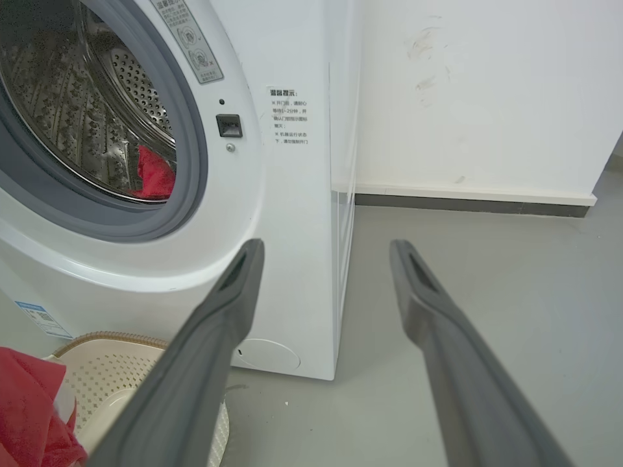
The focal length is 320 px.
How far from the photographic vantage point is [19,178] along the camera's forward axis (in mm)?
422

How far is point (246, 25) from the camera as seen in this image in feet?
0.757

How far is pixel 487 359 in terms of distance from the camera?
69mm

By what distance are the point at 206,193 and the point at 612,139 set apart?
0.969 m

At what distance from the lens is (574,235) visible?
2.753 ft

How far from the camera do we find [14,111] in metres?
0.440

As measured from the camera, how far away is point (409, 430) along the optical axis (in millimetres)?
519

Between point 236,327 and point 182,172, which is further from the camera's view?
point 182,172

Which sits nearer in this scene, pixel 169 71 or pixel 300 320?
pixel 169 71

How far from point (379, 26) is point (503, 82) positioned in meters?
0.317

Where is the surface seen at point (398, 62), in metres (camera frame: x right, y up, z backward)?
(0.208, 0.410, -0.751)

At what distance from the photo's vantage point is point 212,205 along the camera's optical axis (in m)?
0.375

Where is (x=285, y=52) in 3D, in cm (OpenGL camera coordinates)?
(-2.0, 13.6, -23.8)

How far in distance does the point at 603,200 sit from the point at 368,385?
3.195ft

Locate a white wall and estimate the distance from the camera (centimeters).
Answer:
[492,98], 75.2 centimeters

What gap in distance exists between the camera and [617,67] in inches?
25.77

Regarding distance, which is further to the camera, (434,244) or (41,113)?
(434,244)

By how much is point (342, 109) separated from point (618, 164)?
50.17 inches
